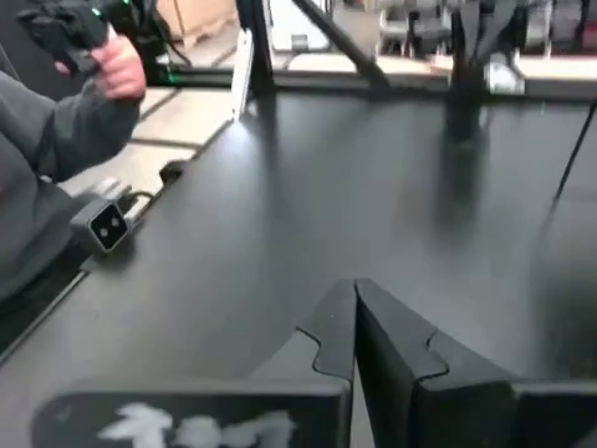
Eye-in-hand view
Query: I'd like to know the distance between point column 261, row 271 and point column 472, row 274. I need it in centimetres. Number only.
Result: 20.3
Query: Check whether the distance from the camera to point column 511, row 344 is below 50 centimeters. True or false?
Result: true
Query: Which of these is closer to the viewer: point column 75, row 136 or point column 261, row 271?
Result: point column 261, row 271
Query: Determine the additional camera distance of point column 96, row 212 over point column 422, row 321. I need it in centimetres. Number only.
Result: 35.5
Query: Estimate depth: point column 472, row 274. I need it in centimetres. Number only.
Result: 37.3
